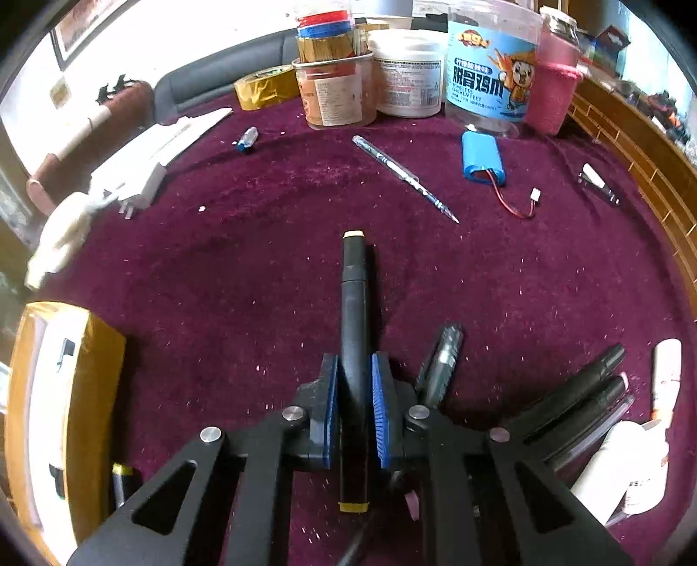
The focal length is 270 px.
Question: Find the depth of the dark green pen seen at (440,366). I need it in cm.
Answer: roughly 11.7 centimetres

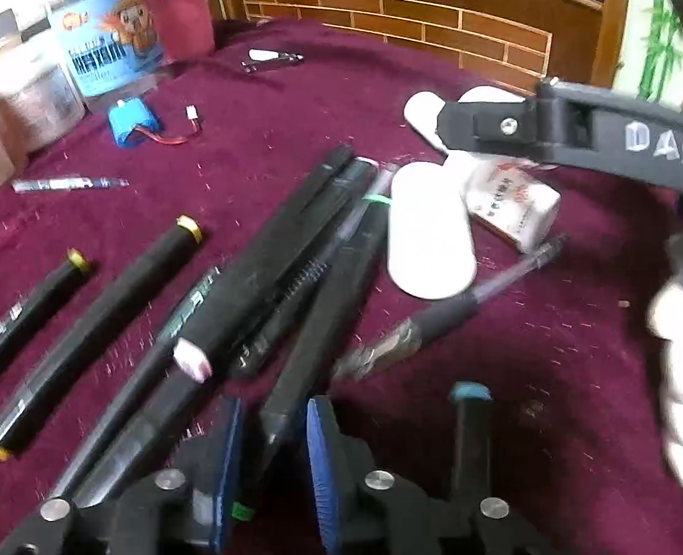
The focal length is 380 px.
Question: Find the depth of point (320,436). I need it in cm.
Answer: roughly 9.4 centimetres

